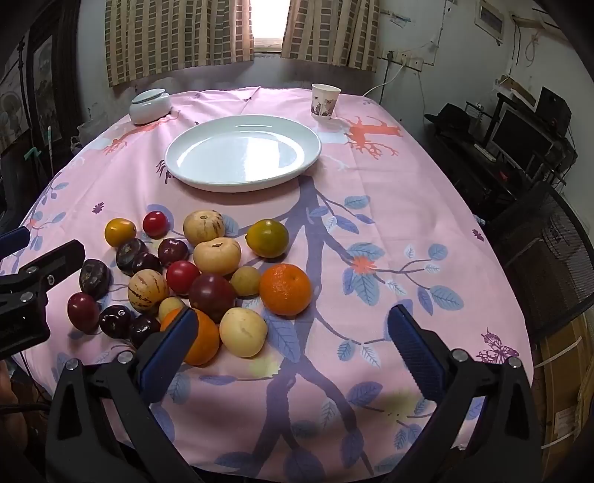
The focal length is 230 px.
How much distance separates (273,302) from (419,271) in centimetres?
16.2

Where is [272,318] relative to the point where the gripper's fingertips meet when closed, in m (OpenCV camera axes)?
(-0.020, 0.030, 0.063)

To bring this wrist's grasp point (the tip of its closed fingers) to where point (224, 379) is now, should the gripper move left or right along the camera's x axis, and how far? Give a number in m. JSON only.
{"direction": "left", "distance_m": 0.052}

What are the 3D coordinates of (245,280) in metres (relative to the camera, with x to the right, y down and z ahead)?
(-0.043, 0.033, 0.195)

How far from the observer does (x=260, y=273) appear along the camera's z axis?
0.666 ft

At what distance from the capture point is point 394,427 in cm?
11.9

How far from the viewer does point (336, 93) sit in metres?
0.456

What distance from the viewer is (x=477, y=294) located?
0.205 meters

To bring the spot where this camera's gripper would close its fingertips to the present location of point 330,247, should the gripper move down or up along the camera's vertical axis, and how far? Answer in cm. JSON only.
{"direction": "up", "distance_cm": 3.1}

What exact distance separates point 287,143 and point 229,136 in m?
0.117

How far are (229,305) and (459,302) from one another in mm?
238

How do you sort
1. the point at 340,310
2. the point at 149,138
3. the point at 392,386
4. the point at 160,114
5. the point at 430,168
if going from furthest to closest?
the point at 160,114, the point at 149,138, the point at 430,168, the point at 340,310, the point at 392,386

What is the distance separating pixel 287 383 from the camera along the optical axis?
0.141 m

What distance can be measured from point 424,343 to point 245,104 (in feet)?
2.187

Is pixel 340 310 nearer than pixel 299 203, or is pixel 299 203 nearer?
pixel 340 310

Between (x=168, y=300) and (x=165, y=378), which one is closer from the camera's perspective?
(x=165, y=378)

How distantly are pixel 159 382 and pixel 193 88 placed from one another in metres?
1.426

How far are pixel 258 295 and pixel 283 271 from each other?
0.040m

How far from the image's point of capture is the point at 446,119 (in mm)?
897

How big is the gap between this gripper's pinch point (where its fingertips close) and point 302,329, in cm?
6.9

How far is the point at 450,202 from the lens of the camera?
31.6cm

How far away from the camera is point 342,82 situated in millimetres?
999

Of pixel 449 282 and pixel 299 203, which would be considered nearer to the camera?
pixel 449 282

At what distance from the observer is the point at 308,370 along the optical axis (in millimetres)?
158

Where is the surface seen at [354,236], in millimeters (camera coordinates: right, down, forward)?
(70, -8, 261)

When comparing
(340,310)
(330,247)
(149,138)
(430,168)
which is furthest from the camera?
(149,138)

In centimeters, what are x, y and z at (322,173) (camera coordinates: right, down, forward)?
(4.3, -10.7, 34.0)
